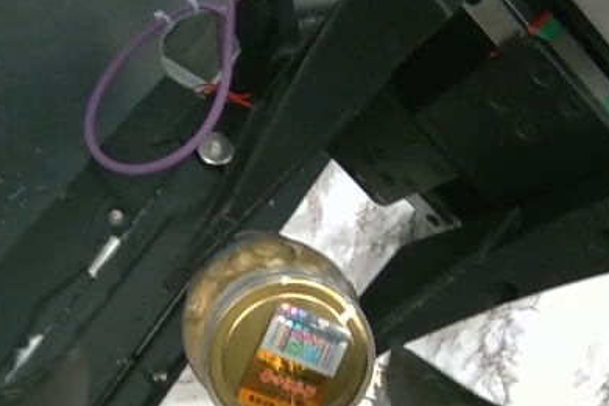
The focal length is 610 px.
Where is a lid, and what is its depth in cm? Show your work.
Pixel: (290, 344)
Opposite edges: (216, 329), (366, 389)
Size in the image = √((366 - 216)² + (389 - 329)²) = 162 px
Actual size ≈ 3.7 cm
Depth = focal length × actual size / size in the image = 610 × 3.7 / 162 = 13.9 cm
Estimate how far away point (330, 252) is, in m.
0.500
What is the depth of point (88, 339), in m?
0.450
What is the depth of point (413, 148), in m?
0.189
